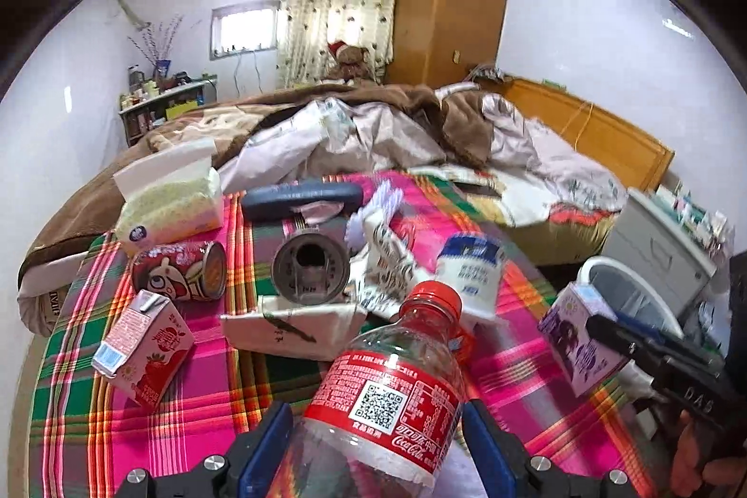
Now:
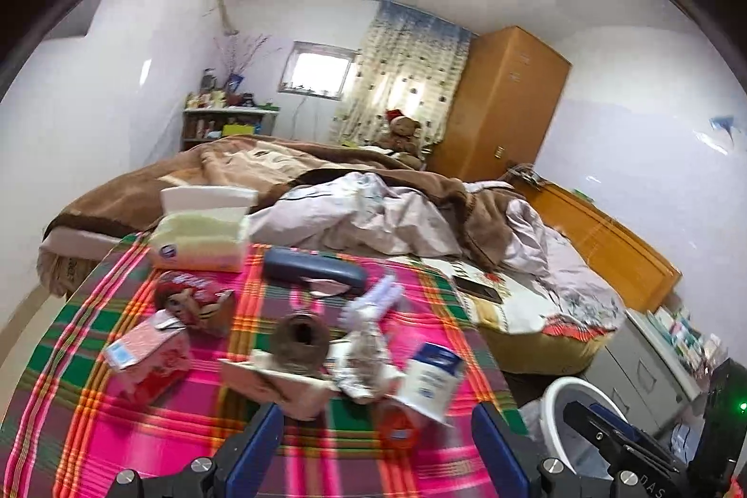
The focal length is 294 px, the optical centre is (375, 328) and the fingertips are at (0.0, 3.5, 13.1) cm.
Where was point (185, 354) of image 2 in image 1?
[181, 330]
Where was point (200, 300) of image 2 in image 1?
[183, 264]
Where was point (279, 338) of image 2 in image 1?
[285, 268]
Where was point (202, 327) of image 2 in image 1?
[193, 294]
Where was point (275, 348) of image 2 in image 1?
[283, 282]
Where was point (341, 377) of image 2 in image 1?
[366, 299]
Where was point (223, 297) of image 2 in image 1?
[207, 251]
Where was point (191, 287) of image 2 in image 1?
[170, 255]
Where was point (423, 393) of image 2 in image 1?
[468, 291]
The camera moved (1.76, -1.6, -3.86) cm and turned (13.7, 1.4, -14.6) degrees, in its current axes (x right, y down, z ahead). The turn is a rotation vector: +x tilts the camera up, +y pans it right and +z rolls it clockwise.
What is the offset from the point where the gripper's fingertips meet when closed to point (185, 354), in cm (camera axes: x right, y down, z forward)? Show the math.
In image 1: (181, 330)
Lens distortion: too large to triangulate
Depth by eye ≈ 21.8 cm
Right of the camera ≈ -16.8 cm
Down from the camera ≈ 2.3 cm
From the fingertips = (right, down, depth) - fingertips = (-16.8, 2.3, 21.8) - (0.0, 3.5, 13.1) = (-16.8, -1.2, 8.7) cm
Would closing now pinch that exact spot? no
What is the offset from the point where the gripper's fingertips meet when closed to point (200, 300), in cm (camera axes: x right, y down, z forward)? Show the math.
In image 1: (183, 264)
Lens distortion: too large to triangulate
Depth by eye ≈ 24.1 cm
Right of the camera ≈ -16.5 cm
Down from the camera ≈ -2.6 cm
From the fingertips = (right, down, depth) - fingertips = (-16.5, -2.6, 24.1) - (0.0, 3.5, 13.1) = (-16.5, -6.1, 11.0) cm
Would closing now pinch that exact spot? no
